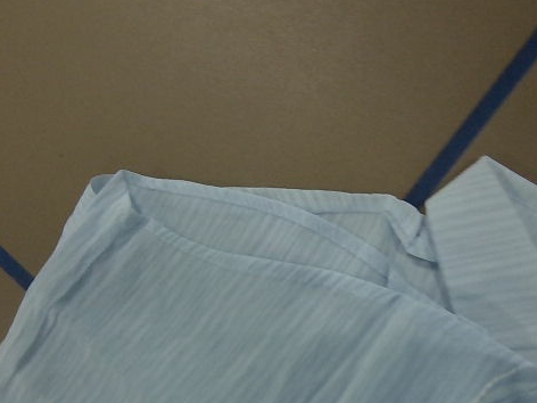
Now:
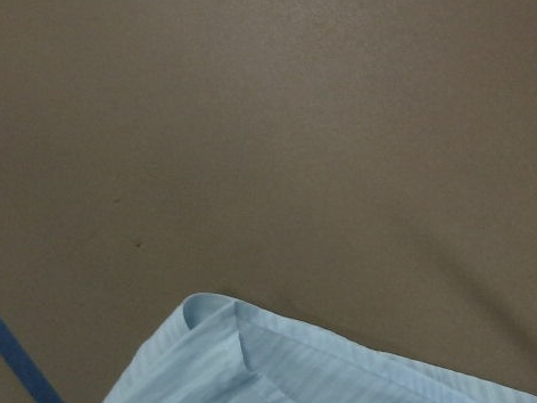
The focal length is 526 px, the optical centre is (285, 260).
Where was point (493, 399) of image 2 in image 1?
[298, 199]
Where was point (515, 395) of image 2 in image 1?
[311, 193]
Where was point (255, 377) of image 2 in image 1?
[145, 219]
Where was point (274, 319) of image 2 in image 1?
[152, 181]
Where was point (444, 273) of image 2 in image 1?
[257, 125]
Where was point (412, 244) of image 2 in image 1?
[235, 110]
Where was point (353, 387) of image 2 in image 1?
[210, 213]
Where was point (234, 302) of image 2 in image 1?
[122, 171]
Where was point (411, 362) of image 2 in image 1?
[243, 188]
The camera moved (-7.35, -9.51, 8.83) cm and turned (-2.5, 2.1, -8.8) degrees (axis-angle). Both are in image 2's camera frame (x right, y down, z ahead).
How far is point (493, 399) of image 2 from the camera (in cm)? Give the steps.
Match in image 1: (298, 199)
Lens distortion: small
With the camera's turn undone = (298, 199) rotated by (2.5, -2.1, 8.8) degrees = (290, 177)
Shift in y = 177 − 399 = -222 px
Pixels from centre = 177 − 260 = -83 px
Depth = (focal length × move down − pixels from centre × move ahead) ÷ shift = (526 × (-9.51) − (-83) × 8.83) ÷ (-222) = (-5002.26 − (-732.89)) ÷ (-222) = -4269.37 ÷ (-222) = 19.2 cm
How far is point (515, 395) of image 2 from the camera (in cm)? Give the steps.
Match in image 1: (311, 193)
Lens distortion: small
With the camera's turn undone = (311, 193) rotated by (2.5, -2.1, 8.8) degrees = (304, 173)
Shift in y = 173 − 395 = -222 px
Pixels from centre = 173 − 260 = -87 px
Depth = (focal length × move down − pixels from centre × move ahead) ÷ shift = (526 × (-9.51) − (-87) × 8.83) ÷ (-222) = (-5002.26 − (-768.21)) ÷ (-222) = -4234.05 ÷ (-222) = 19.1 cm
